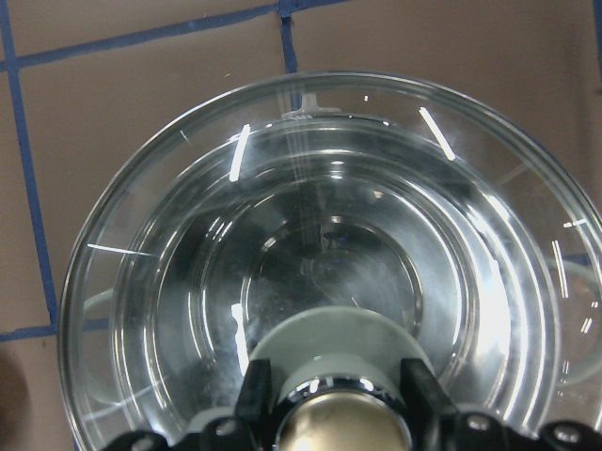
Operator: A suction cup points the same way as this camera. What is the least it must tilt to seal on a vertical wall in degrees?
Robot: 83
